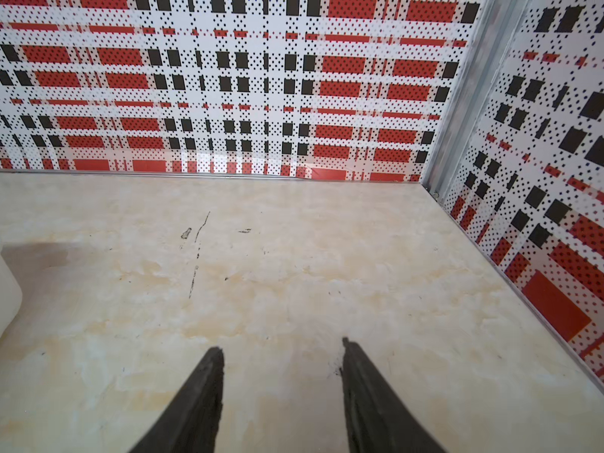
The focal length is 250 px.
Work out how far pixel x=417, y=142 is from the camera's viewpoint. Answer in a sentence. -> The camera sees pixel x=417, y=142 at a depth of 49.3 cm.
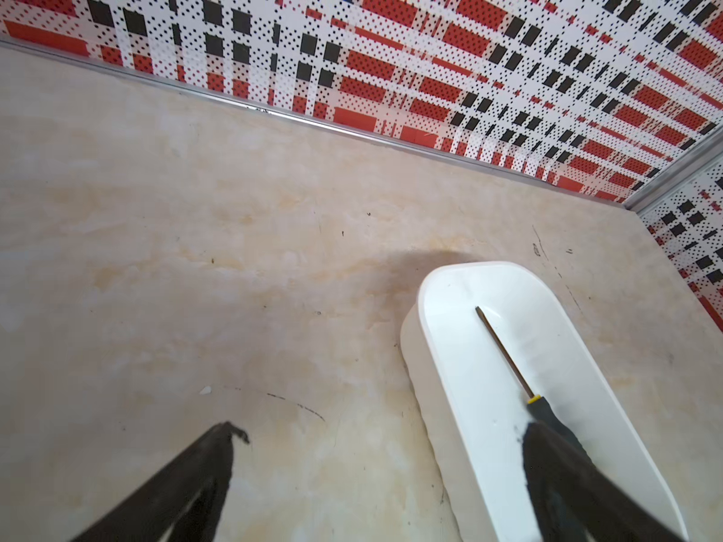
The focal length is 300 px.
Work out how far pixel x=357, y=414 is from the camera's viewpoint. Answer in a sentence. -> The camera sees pixel x=357, y=414 at a depth of 24.0 cm.
